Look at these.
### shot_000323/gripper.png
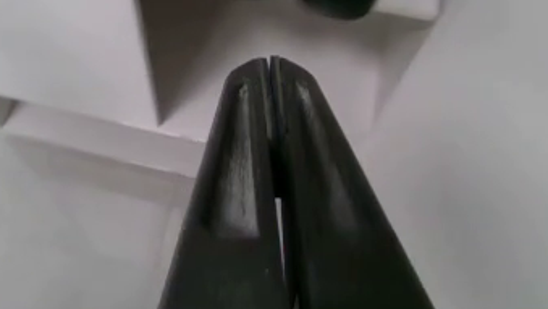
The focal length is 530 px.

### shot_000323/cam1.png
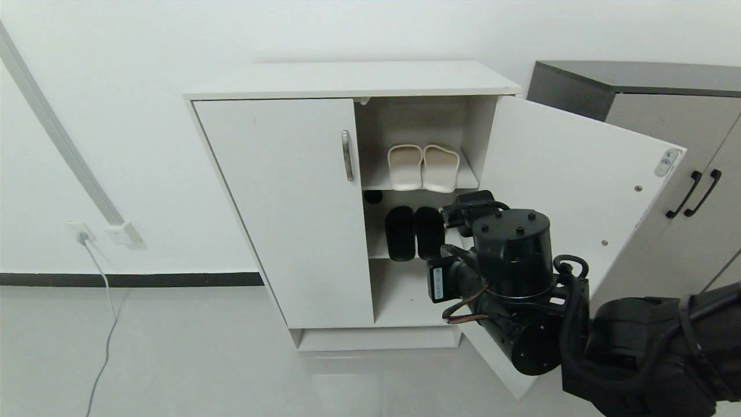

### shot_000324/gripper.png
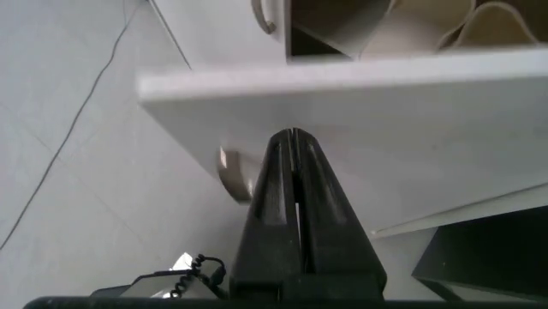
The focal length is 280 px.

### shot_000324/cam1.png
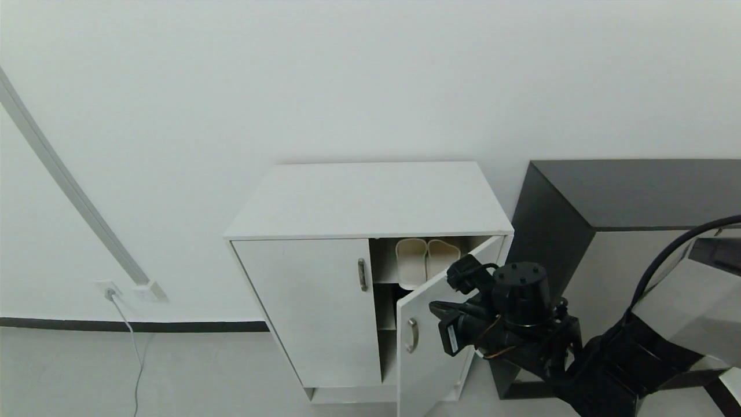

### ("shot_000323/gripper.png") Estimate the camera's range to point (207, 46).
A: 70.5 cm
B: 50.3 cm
A

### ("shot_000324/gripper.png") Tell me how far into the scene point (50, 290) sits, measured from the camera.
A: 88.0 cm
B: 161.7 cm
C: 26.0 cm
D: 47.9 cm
A

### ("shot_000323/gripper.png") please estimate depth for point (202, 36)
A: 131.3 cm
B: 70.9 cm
B

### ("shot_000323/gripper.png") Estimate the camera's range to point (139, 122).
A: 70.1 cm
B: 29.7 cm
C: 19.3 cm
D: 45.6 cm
A

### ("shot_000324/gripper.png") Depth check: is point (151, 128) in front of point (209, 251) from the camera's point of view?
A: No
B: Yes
A

